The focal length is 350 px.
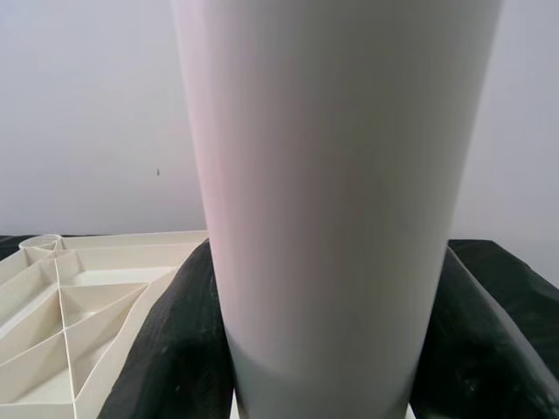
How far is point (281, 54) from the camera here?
0.153 feet

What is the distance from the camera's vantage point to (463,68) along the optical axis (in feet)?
0.164

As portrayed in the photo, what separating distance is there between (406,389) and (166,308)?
4.5 centimetres

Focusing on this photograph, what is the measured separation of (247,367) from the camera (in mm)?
62

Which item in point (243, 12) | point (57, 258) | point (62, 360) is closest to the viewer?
point (243, 12)

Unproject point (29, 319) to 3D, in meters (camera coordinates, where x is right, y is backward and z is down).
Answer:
(-0.251, -0.352, 0.116)

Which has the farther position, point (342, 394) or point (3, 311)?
point (3, 311)

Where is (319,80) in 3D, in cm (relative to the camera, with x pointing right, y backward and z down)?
(0.5, -4.8, -1.7)

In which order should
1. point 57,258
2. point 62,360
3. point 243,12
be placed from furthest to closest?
point 57,258, point 62,360, point 243,12

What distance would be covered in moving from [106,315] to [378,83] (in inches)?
14.42

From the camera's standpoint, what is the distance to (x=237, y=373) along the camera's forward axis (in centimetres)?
6.4

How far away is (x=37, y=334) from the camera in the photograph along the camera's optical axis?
1.110ft

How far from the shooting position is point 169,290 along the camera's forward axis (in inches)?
2.60

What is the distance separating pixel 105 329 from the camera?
33.3 cm

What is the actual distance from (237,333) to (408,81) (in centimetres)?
4.8

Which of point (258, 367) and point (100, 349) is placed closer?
point (258, 367)

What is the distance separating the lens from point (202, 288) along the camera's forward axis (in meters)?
0.064

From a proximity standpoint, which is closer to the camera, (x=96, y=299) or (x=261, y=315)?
(x=261, y=315)

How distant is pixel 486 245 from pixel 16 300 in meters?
0.652

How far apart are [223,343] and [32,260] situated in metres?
0.538

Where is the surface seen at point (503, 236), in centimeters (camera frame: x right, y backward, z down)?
(36.0, -56.4, 5.3)

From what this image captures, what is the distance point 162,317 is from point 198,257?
0.049 ft

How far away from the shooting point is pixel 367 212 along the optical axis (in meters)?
0.054
